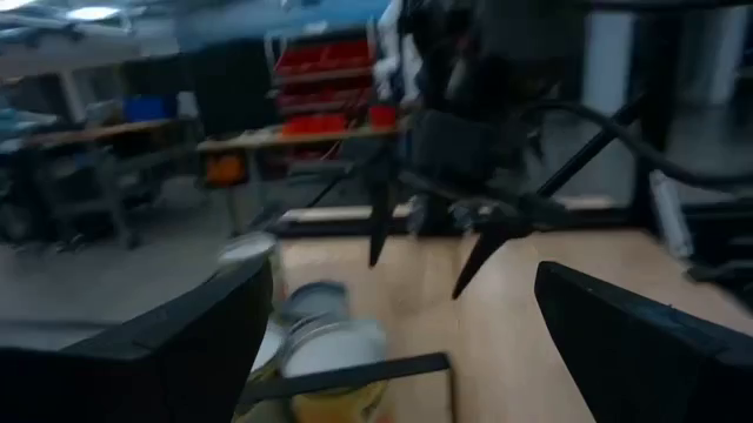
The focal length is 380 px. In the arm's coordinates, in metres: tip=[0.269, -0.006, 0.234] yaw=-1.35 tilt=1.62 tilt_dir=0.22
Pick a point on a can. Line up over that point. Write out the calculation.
Can: pixel (335, 346)
Going straight down, the gripper lands: below the picture
Offset right in the picture ≈ -0.050 m
Offset up in the picture ≈ 0.126 m
Picture right, in the arm's axes = (cos(yaw), sin(yaw)) = (cos(-1.35), sin(-1.35)) = (0.219, -0.976)
Picture up, in the arm's axes = (-sin(yaw), cos(yaw)) = (0.976, 0.219)
Move = offset right × picture right + offset up × picture up = -0.050 × (0.219, -0.976) + 0.126 × (0.976, 0.219) = (0.112, 0.076) m
Target = tip + move = (0.269, -0.006) + (0.112, 0.076) = (0.381, 0.070) m
Distance to move = √(0.112² + 0.076²) = 0.135 m
Already lined up (within 0.02 m)? 0.135 ≥ 0.02, so no
